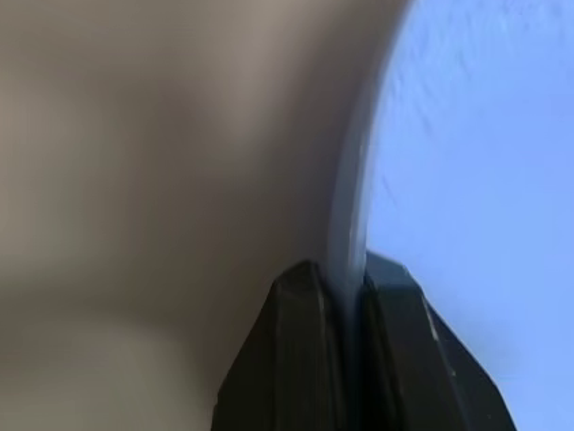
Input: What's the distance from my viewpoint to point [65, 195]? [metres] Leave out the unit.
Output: 0.094
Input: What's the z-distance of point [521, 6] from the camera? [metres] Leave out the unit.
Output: 0.140
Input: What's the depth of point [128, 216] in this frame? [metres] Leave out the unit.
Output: 0.099
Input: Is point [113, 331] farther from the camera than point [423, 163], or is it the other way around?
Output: point [423, 163]
